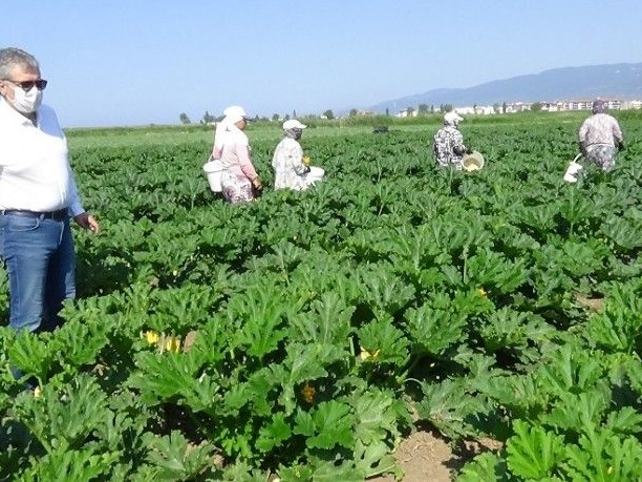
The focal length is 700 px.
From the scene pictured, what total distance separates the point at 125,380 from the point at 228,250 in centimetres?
299

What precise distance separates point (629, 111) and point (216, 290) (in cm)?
7752

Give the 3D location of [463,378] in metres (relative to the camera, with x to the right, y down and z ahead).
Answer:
(0.95, 0.92, 4.64)

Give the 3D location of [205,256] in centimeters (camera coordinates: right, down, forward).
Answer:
(-118, 16, 711)

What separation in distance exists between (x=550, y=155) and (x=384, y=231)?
42.6 feet

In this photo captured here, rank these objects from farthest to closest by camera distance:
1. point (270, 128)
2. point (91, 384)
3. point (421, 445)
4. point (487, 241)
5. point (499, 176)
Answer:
point (270, 128), point (499, 176), point (487, 241), point (421, 445), point (91, 384)

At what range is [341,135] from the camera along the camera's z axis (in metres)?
45.5

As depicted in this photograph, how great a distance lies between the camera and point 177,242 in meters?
6.56

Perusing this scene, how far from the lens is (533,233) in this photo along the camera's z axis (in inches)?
295

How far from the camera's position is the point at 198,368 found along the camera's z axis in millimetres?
3523

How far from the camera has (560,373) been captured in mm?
3159

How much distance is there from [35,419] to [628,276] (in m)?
5.47

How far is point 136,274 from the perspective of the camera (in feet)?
20.2

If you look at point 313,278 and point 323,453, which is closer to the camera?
point 323,453

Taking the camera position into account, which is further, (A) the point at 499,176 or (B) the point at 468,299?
(A) the point at 499,176

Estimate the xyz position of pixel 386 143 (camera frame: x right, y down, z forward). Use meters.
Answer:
(2.92, -4.34, 30.95)

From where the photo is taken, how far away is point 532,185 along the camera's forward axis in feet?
37.6

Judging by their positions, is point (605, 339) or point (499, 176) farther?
point (499, 176)

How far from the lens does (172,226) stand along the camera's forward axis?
25.1 feet

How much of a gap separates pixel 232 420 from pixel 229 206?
494cm

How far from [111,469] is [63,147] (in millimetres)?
2286

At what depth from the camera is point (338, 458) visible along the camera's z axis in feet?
12.5

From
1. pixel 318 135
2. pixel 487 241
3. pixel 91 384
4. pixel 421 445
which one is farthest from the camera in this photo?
pixel 318 135
